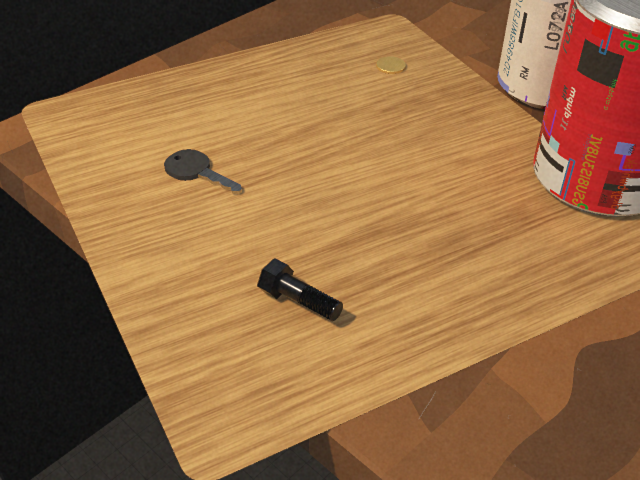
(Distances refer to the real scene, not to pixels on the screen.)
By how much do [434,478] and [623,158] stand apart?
0.188m

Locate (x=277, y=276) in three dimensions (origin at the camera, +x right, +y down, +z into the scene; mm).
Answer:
(-19, 17, 362)

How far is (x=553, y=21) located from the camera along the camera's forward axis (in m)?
0.448

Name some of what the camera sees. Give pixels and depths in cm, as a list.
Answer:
- key [197,168]: 43.9 cm
- bolt [296,290]: 36.0 cm

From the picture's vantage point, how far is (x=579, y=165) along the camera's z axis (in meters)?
0.401

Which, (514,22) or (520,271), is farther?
(514,22)

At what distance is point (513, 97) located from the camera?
49.9 centimetres

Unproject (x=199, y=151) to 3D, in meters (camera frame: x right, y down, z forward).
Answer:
(-0.069, -0.050, 0.451)

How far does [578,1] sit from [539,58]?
9.9 cm

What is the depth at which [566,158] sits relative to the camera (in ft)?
1.329

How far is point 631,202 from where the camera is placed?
40.5 centimetres

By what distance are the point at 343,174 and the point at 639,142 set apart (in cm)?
15.4

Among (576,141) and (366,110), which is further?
(366,110)

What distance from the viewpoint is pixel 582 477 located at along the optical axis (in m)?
0.304

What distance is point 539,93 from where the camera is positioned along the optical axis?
1.573 ft

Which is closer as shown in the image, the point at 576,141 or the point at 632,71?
the point at 632,71

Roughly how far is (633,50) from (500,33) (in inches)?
8.74

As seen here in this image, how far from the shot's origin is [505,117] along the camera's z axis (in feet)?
1.591
